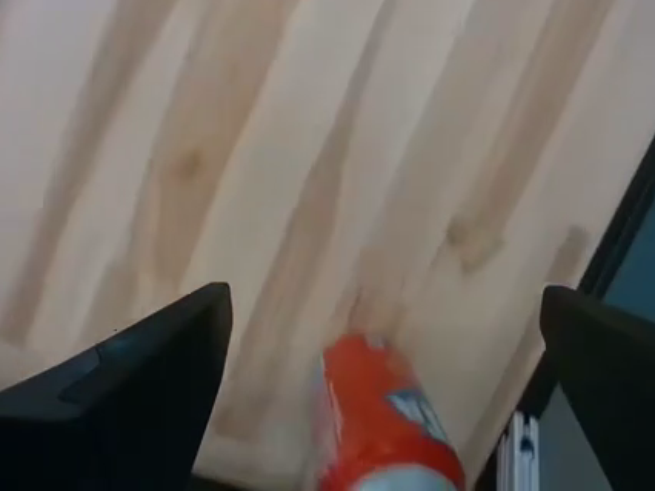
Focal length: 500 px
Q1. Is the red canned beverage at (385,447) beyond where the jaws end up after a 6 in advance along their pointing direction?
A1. No.

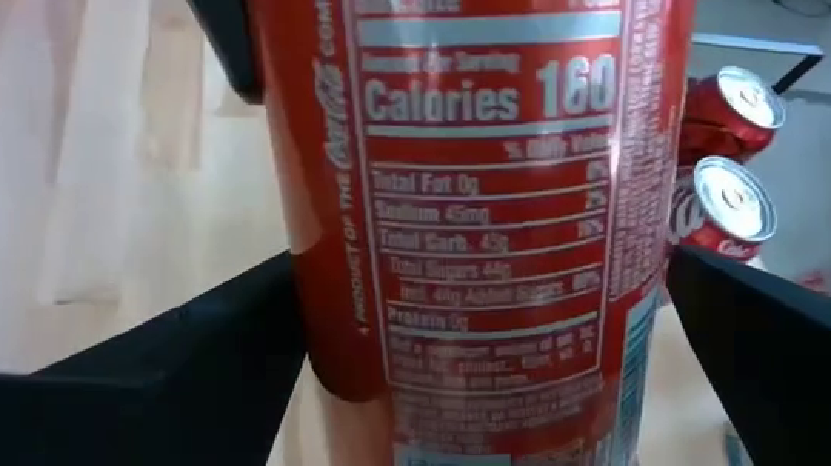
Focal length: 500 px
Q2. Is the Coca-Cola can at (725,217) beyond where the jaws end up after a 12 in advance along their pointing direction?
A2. No.

